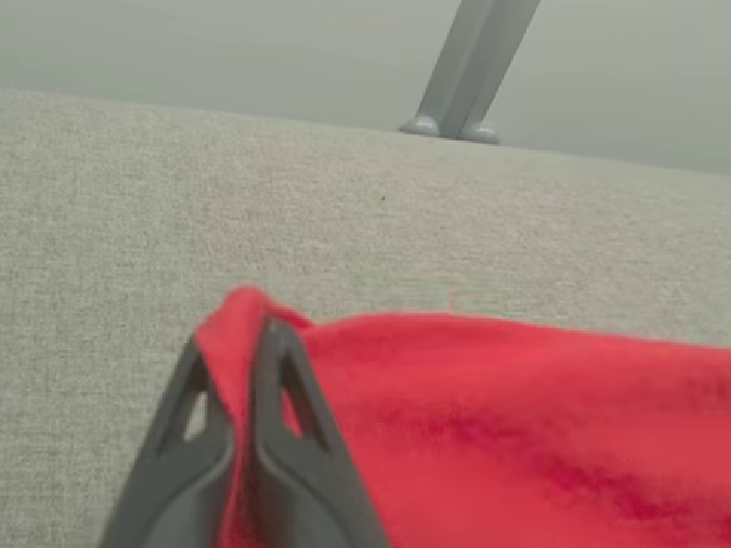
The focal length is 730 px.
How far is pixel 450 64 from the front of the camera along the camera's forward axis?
0.706 m

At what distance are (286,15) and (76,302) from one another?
1.546 feet

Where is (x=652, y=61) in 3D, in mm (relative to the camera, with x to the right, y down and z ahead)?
(268, -203, 764)

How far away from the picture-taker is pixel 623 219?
378 millimetres

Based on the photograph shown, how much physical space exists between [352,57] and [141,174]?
0.422m

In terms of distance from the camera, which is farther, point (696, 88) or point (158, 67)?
point (696, 88)

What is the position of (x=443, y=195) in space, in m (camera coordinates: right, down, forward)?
(0.034, -0.036, 0.345)

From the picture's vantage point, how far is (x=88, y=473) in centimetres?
17.2

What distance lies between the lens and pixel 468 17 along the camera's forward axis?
26.75 inches

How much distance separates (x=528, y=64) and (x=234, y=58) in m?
0.280

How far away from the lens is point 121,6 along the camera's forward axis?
57.7 cm

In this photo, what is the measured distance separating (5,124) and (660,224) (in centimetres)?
31.0

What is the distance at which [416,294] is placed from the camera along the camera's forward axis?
0.271 meters

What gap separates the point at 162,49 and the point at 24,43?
0.117 meters

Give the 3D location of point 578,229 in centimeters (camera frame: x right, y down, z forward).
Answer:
(9.3, -2.0, 35.2)

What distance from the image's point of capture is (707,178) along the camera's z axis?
477mm

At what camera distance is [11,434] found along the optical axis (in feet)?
0.565

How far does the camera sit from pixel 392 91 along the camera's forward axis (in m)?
0.704

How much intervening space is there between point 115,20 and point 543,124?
16.94 inches
